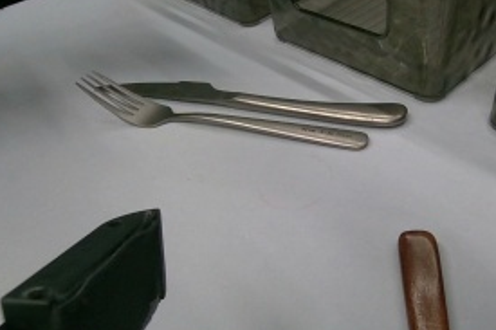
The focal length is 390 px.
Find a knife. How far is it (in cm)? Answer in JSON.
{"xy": [358, 114], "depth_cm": 22.4}
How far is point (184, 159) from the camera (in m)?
0.228
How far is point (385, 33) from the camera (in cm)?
22.1
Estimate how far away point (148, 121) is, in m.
0.255
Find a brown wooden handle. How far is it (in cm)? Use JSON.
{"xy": [419, 249], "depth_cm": 15.9}
